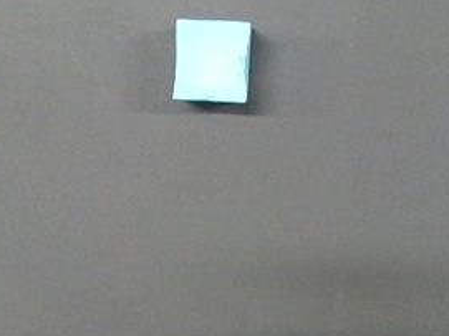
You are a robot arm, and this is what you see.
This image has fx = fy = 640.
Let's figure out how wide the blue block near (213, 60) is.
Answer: About 6.0 centimeters.
